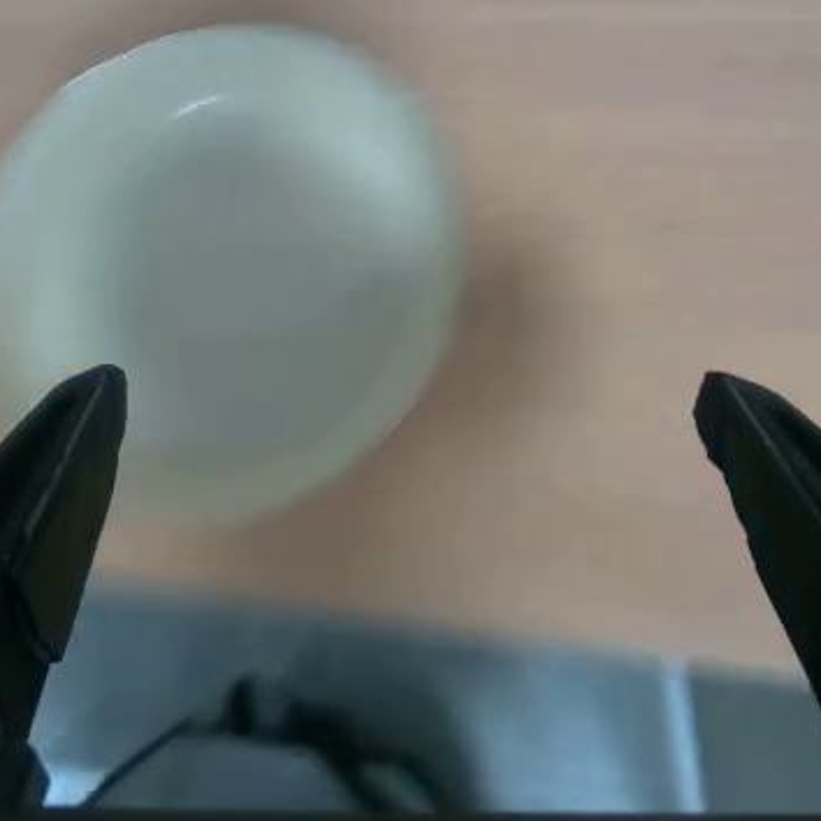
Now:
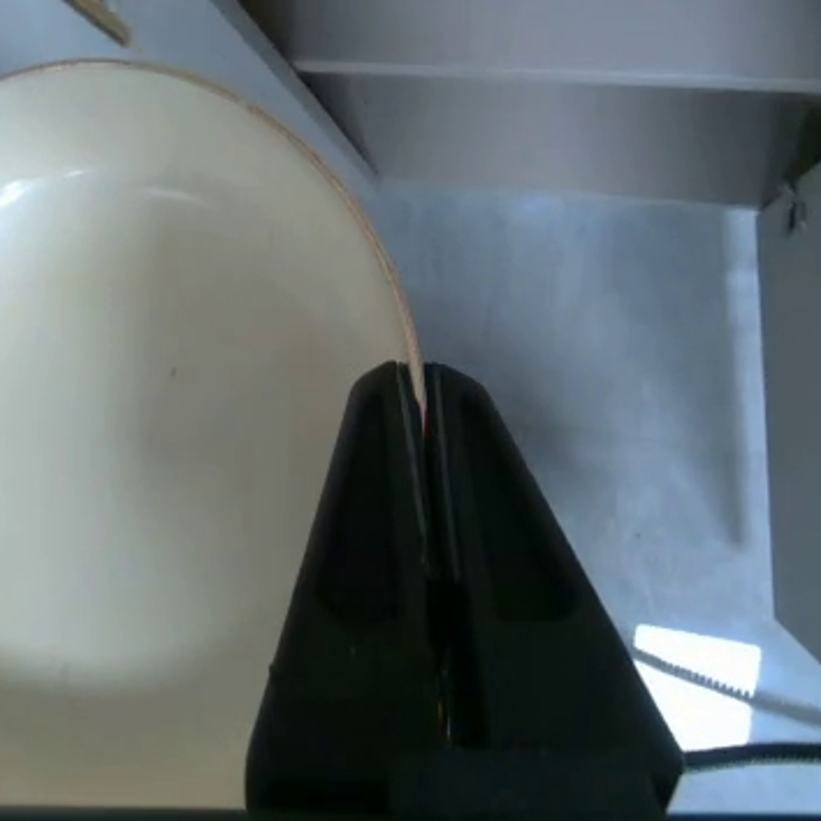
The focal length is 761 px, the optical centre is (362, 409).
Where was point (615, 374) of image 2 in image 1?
[557, 704]
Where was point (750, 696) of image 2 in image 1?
out of view
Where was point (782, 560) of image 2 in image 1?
out of view
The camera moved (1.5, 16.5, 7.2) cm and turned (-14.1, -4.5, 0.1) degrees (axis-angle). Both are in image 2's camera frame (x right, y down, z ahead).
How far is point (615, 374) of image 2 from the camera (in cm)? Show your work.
In image 1: (557, 704)
Lens distortion: small
Corrected for the turn = (557, 704) rotated by (14.1, 4.5, -0.1) degrees = (609, 507)
Disparity in y = 507 - 374 = 133 px
Pixels from centre = 507 - 409 = 98 px
Depth = (focal length × move down - pixels from centre × move ahead) / disparity = (761 × 16.5 - 98 × 7.2) / 133 = (12556.5 - 705.6) / 133 = 11850.9 / 133 = 89.1 cm
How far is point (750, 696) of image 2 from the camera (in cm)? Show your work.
In image 1: out of view, so can't triangulate
Depth ≈ 84.6 cm
